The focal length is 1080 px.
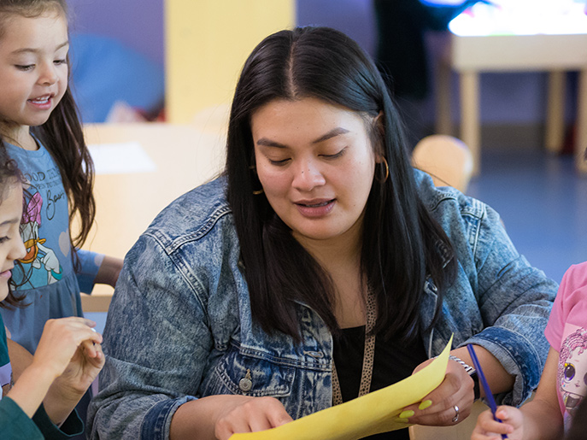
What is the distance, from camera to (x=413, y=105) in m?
5.59

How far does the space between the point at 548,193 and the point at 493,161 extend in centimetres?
73

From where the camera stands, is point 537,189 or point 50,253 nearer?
point 50,253

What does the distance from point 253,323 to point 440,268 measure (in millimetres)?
283

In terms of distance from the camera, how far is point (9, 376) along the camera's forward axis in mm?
1375

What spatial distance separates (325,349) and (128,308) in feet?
0.89

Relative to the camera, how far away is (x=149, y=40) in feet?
18.8

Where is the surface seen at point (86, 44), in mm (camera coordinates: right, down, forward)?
(-1046, -891, 5439)

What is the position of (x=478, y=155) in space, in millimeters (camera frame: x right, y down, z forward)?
(942, -332, 5502)

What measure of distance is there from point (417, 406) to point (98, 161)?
5.04ft

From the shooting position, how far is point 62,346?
44.6 inches

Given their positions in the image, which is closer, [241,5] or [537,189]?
[241,5]

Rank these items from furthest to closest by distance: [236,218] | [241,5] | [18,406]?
1. [241,5]
2. [236,218]
3. [18,406]

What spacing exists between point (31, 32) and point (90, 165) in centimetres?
27

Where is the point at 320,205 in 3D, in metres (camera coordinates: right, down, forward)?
(0.04, -0.02, 1.38)

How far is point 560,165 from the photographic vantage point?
217 inches

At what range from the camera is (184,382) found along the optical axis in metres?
1.39

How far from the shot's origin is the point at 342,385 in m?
1.49

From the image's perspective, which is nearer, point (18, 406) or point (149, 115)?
point (18, 406)

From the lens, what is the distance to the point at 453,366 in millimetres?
1355

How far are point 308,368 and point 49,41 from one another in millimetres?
707

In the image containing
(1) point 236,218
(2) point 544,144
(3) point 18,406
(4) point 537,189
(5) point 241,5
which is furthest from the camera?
(2) point 544,144

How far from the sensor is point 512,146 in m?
5.98
